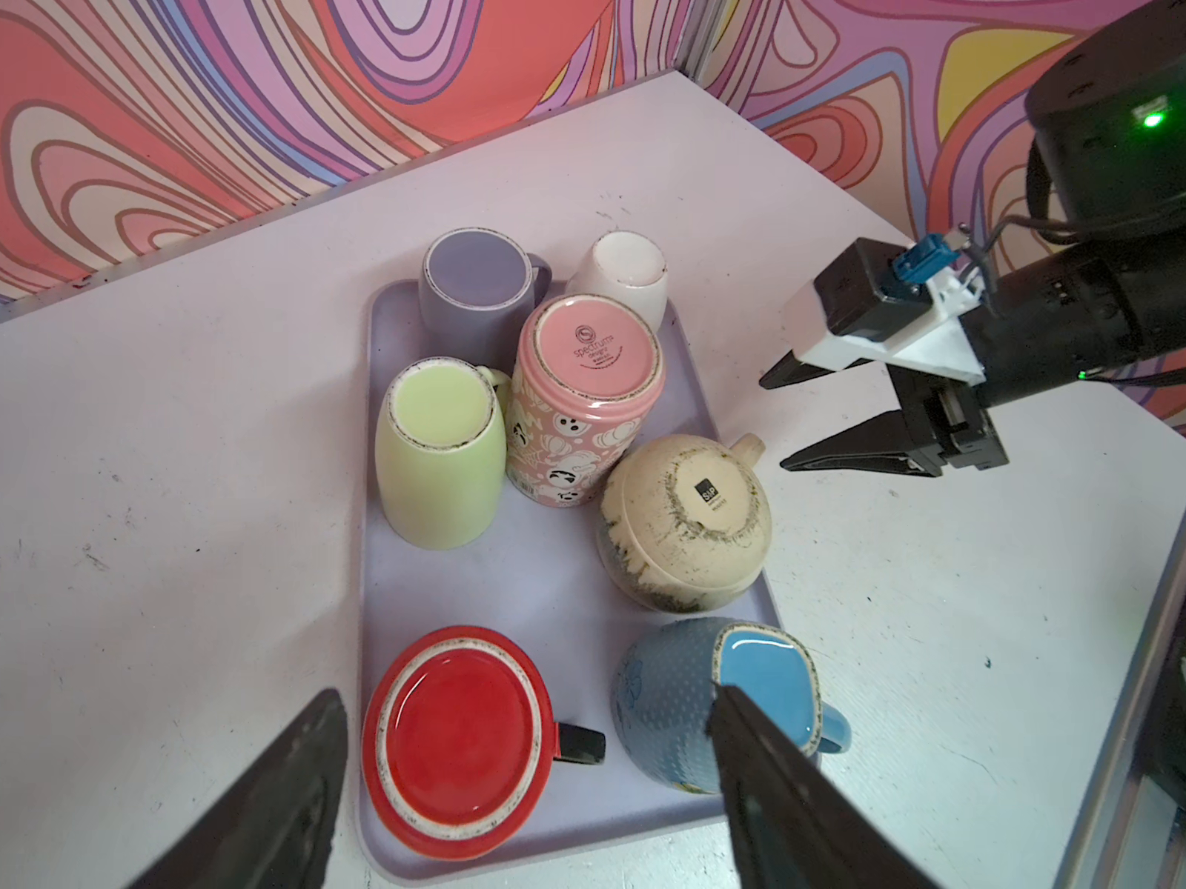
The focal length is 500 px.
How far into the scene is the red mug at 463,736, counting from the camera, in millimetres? About 212 mm.
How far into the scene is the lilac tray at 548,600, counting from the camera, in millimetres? About 326 mm.
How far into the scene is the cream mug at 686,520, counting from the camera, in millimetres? About 273 mm.
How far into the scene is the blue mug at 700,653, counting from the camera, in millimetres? About 233 mm.
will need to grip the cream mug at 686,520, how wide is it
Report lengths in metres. About 0.098 m.
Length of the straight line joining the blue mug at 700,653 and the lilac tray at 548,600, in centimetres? About 11.5 cm.
